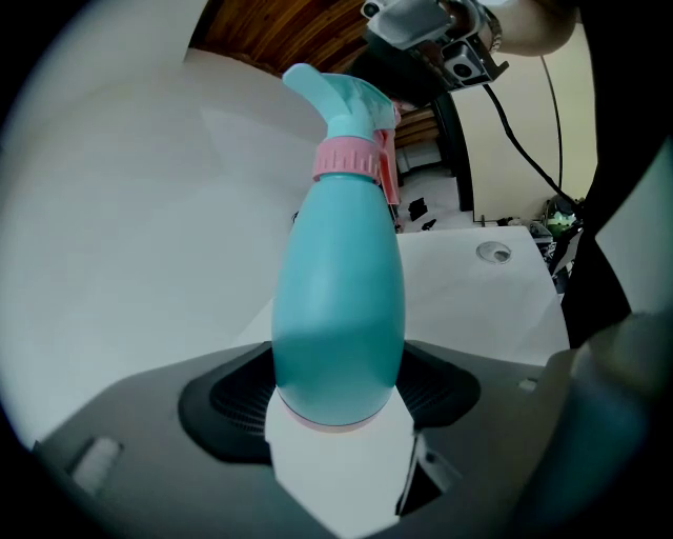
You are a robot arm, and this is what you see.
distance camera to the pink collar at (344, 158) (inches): 2
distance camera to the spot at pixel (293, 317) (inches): 2
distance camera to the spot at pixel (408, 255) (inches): 13
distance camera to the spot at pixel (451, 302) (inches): 8
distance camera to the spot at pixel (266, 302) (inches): 43
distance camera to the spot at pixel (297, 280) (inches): 2
